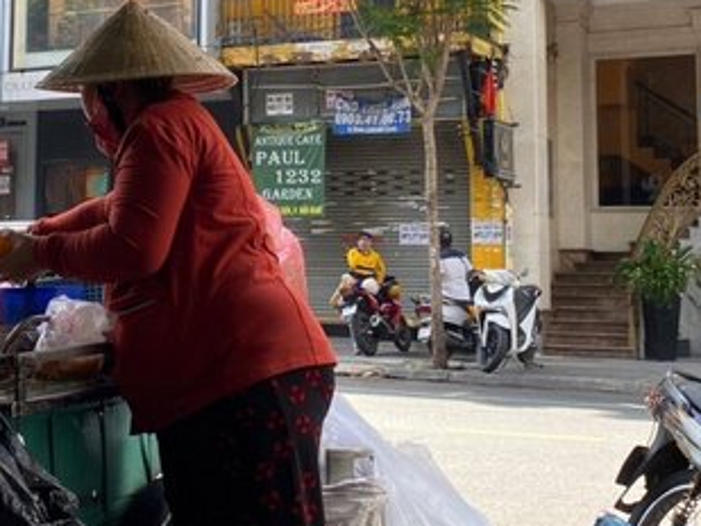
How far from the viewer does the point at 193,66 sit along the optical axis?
259cm

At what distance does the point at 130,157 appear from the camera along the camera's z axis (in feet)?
7.99

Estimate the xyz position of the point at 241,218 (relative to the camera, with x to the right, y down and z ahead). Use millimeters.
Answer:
(-230, -93, 2554)

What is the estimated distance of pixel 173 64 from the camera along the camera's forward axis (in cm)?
258

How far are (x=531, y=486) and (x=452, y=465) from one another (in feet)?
2.26

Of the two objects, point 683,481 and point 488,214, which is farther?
point 488,214

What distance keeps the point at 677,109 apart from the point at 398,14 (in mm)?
7209

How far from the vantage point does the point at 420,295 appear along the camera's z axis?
1756 cm

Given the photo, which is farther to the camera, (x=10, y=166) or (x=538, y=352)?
(x=10, y=166)

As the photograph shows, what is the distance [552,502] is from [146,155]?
4.53m

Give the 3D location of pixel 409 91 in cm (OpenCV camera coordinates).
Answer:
(66, -200, 1464)

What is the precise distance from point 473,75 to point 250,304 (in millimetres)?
14489

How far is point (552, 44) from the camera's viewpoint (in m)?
19.5

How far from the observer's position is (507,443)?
8.38 meters

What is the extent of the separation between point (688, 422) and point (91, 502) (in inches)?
81.1

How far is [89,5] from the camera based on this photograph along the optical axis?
1914 centimetres

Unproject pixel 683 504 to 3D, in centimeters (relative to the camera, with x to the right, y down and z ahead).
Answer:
(109, 80, 415)

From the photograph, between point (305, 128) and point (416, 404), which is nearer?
point (416, 404)

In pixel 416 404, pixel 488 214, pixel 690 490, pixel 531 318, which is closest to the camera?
pixel 690 490

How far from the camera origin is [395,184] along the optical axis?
18.3 metres

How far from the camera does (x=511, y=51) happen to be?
17.5m

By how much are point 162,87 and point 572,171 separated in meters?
17.4

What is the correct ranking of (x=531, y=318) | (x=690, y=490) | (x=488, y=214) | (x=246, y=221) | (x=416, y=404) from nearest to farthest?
1. (x=246, y=221)
2. (x=690, y=490)
3. (x=416, y=404)
4. (x=531, y=318)
5. (x=488, y=214)
